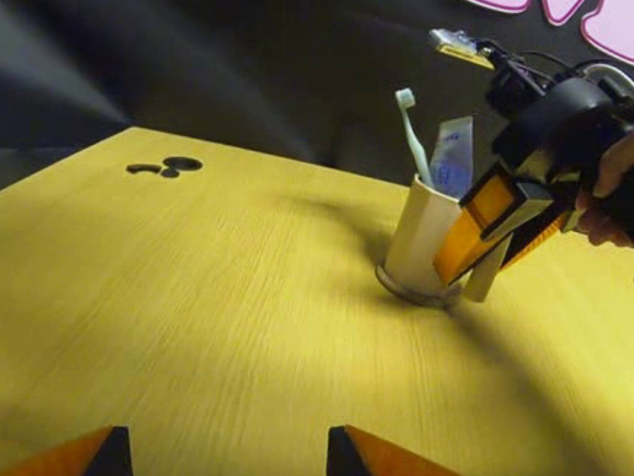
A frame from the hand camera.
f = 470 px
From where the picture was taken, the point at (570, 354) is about 37.2 cm away.
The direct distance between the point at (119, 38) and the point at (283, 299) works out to 51.3 cm.
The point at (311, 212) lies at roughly 54.2 cm from the camera.
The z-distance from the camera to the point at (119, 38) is 57.7 cm.
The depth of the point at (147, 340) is 27.3 cm.
